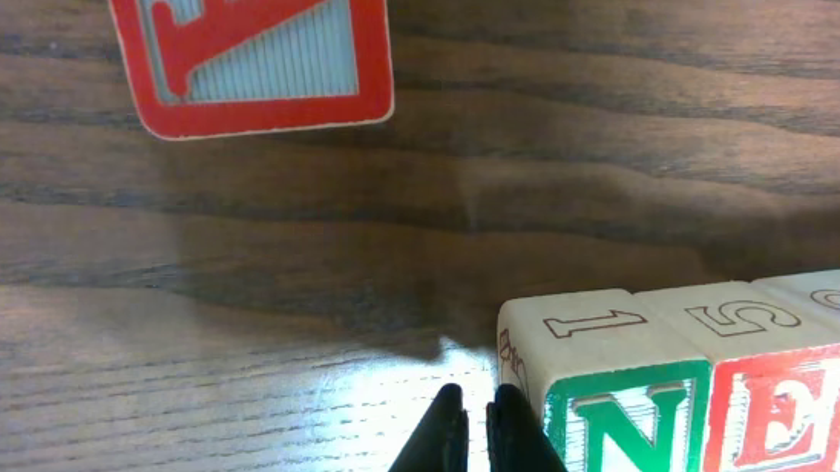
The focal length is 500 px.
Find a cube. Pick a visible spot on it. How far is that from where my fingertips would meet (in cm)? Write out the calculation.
Where the fingertips would meet: at (469, 412), depth ~ 9.5 cm
Cube: at (609, 373), depth ~ 8.0 cm
Forward = object depth - fingertip depth = 8.0 - 9.5 = -1.5 cm
Right of the fingertips ~ 2.3 cm
Down from the fingertips ~ -1.2 cm
Straight-line distance = sqrt(forward**2 + right**2 + down**2) = sqrt((-1.5)**2 + 2.3**2 + (-1.2)**2) = 3.0 cm
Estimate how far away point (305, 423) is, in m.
0.104
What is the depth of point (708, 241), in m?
0.111
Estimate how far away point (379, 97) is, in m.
0.060
